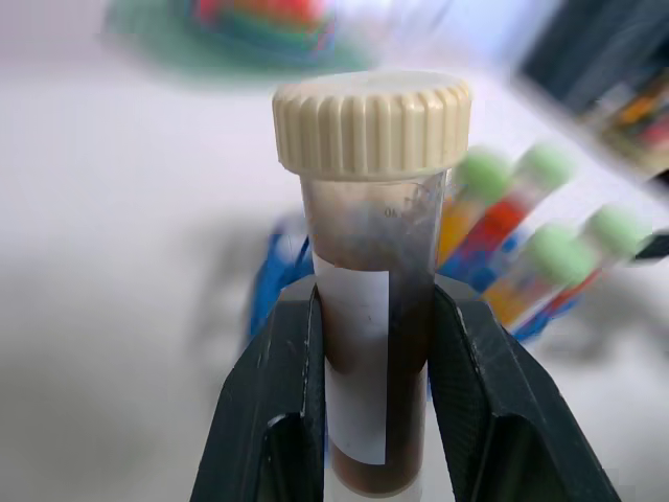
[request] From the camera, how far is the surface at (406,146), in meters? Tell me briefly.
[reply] The surface at (406,146) sits about 0.065 metres away.
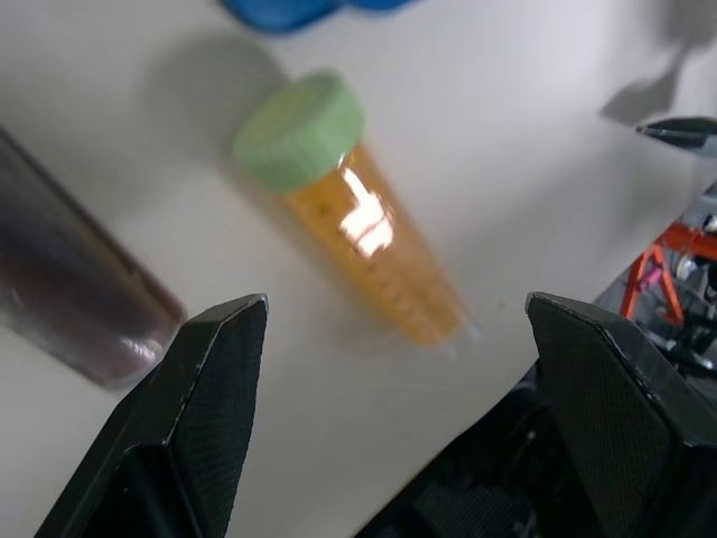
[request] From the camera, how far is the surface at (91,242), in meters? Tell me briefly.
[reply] The surface at (91,242) sits about 0.108 metres away.
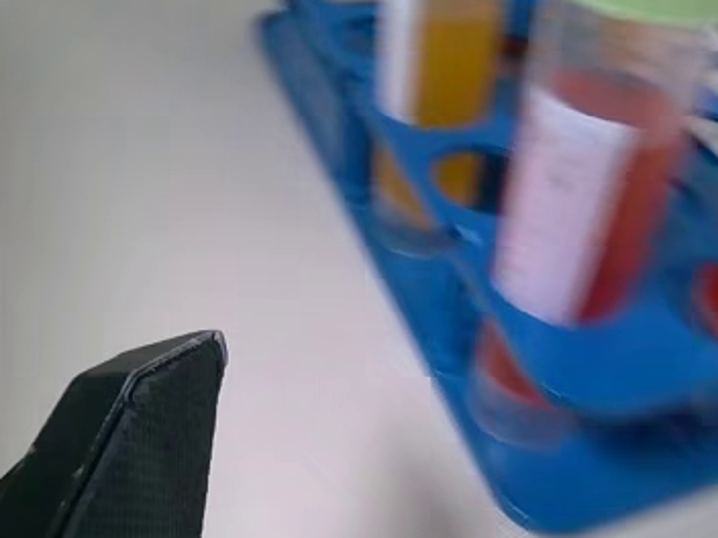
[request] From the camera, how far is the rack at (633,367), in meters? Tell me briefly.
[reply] The rack at (633,367) sits about 0.148 metres away.
